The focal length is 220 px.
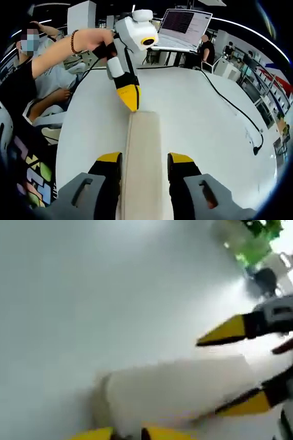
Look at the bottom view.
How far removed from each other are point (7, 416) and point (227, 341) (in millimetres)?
180

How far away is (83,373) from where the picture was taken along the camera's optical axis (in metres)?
0.17

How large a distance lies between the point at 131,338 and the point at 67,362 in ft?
0.25

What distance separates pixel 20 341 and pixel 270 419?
15.77 inches

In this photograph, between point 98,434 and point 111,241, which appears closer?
point 98,434

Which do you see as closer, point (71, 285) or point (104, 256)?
point (71, 285)

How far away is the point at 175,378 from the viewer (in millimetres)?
179

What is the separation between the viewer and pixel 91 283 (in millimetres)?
222

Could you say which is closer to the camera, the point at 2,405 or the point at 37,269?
the point at 2,405

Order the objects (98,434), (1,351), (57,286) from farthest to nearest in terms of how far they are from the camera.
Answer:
(57,286) > (1,351) > (98,434)

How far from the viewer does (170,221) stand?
0.53 metres

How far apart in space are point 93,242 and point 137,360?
0.17 m

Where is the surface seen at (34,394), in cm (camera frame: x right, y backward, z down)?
(-7.8, -13.1, 4.5)

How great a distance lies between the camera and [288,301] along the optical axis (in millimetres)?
169

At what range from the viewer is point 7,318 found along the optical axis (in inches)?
5.68

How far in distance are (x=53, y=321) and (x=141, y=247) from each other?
0.722ft

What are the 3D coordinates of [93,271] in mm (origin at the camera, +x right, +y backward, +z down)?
(-59, -233, -67)

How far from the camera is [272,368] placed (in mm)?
441

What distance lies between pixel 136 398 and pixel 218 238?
0.88 m

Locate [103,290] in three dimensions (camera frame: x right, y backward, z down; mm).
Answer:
(-46, -229, -44)

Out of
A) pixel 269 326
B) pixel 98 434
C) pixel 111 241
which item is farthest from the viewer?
pixel 111 241

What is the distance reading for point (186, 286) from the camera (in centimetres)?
36.0

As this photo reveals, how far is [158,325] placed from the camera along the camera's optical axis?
25.4cm
